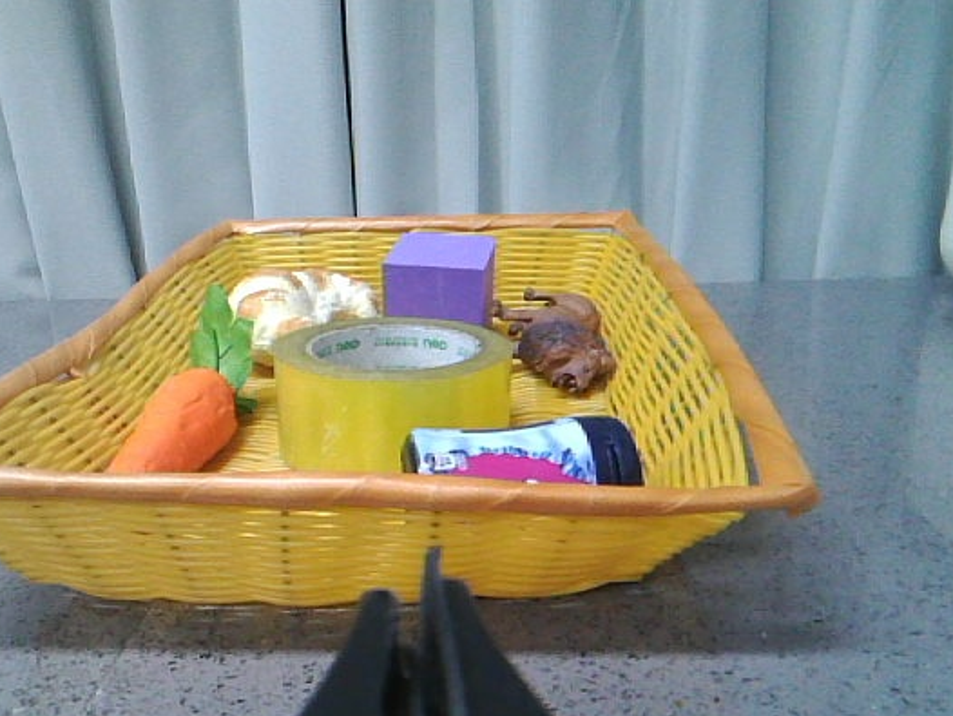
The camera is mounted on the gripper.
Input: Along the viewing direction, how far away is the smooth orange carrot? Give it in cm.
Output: roughly 39.2 cm
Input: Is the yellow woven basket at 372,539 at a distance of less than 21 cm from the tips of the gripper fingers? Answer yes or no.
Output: yes
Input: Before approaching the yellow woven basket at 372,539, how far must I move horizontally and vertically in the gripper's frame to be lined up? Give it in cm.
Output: 1.3 cm left, 6.1 cm down
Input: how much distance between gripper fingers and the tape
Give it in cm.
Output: roughly 25.3 cm
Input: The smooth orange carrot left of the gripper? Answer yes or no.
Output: yes
